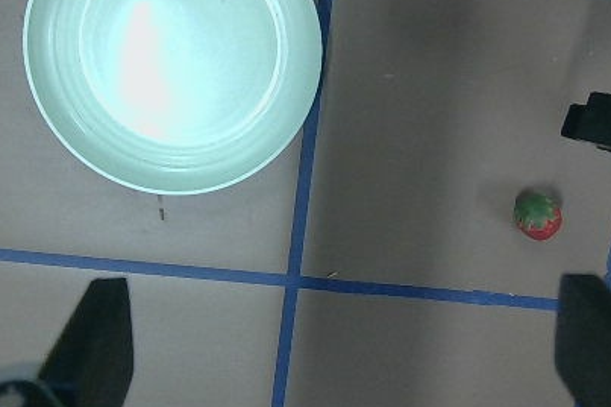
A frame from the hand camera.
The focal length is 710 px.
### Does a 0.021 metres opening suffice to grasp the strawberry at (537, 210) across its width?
Nope

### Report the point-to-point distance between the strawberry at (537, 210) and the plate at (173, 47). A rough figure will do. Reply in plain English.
Between the strawberry at (537, 210) and the plate at (173, 47), the distance is 0.27 metres.

